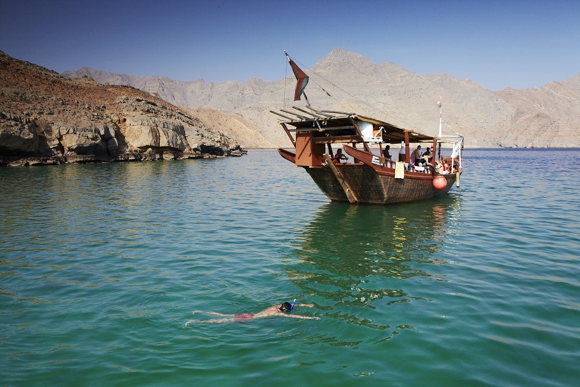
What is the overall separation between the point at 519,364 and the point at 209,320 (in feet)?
15.0

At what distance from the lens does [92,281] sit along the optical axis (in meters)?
7.81

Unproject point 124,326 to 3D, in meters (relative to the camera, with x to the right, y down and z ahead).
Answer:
(-2.66, 2.15, 5.92)

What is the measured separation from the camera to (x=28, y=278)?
798 cm

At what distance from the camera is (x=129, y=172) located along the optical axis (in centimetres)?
3338

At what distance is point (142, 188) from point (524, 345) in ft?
71.4

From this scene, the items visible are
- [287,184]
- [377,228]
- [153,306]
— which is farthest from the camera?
[287,184]

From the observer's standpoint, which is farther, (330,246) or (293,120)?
(293,120)

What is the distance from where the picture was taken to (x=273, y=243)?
436 inches

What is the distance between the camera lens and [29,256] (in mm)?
9500

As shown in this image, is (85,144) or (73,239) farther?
(85,144)

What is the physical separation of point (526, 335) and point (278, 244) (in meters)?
6.75

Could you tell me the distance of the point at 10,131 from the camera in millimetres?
34406

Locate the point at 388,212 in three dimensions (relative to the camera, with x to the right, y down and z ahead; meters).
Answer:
(4.30, 0.83, 15.99)

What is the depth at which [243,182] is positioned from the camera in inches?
1104

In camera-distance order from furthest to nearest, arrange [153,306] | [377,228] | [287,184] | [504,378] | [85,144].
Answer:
[85,144] → [287,184] → [377,228] → [153,306] → [504,378]

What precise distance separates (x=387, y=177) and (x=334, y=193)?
310cm

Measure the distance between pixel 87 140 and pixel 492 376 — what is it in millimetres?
45893

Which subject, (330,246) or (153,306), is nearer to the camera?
(153,306)

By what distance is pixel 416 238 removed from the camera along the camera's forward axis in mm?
11742

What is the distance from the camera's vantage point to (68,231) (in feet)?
39.7

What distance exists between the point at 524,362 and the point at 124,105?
6292 centimetres

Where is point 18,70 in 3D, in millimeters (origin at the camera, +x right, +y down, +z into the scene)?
(-40755, -18442, 55188)
